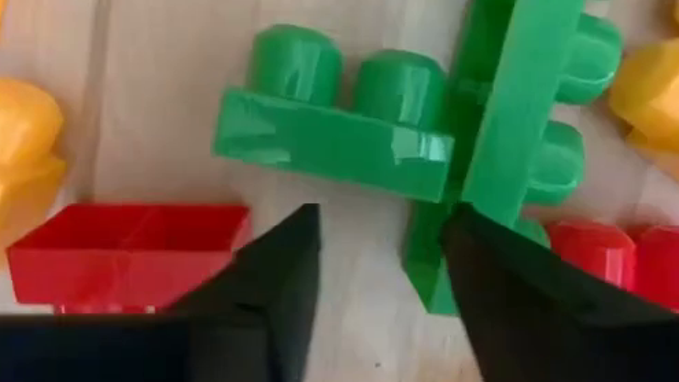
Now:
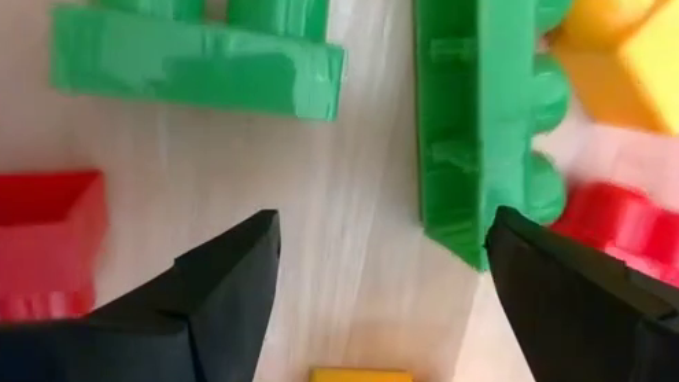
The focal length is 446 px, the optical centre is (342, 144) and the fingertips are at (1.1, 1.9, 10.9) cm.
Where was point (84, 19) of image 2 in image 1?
[244, 100]
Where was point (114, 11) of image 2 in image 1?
[266, 95]
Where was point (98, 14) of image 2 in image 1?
[254, 97]
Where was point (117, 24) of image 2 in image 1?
[268, 105]
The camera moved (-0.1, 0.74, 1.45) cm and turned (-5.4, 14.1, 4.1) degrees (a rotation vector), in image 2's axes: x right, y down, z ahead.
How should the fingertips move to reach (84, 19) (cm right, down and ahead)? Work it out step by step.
Same point in image 1: (244, 100)
Lens distortion: small
With the camera's turn undone = (244, 100) rotated by (5.4, -14.1, -4.1) degrees = (112, 63)
Disparity in y = 63 - 19 = 44 px
Pixels from centre = 63 - 144 = -81 px
Depth = (focal length * move down - pixels from centre * move ahead) / disparity = (446 * 0.74 - (-81) * 1.45) / 44 = (330.04 - (-117.45)) / 44 = 447.49 / 44 = 10.2 cm
Right of the camera = (x - centre x) * depth / focal length = (84 - 342) * 10.2 / 446 = -5.9 cm
Down from the camera = (y - centre y) * depth / focal length = (19 - 144) * 10.2 / 446 = -2.9 cm
From the fingertips = (right, down, depth) - fingertips = (-5.9, -2.9, 10.2) - (1.1, 1.9, 10.9) = (-7.0, -4.8, -0.7) cm
Is that point where the fingertips would close? no
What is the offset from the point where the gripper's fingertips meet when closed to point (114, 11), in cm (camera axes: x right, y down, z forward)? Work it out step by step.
Same point in image 1: (266, 95)
Lens distortion: small
With the camera's turn undone = (266, 95) rotated by (5.4, -14.1, -4.1) degrees = (138, 56)
Disparity in y = 56 - 11 = 45 px
Pixels from centre = 56 - 144 = -88 px
Depth = (focal length * move down - pixels from centre * move ahead) / disparity = (446 * 0.74 - (-88) * 1.45) / 45 = (330.04 - (-127.6)) / 45 = 457.64 / 45 = 10.2 cm
Right of the camera = (x - centre x) * depth / focal length = (114 - 342) * 10.2 / 446 = -5.2 cm
Down from the camera = (y - centre y) * depth / focal length = (11 - 144) * 10.2 / 446 = -3.0 cm
From the fingertips = (right, down, depth) - fingertips = (-5.2, -3.0, 10.2) - (1.1, 1.9, 10.9) = (-6.3, -4.9, -0.7) cm
Is that point where the fingertips would close? no
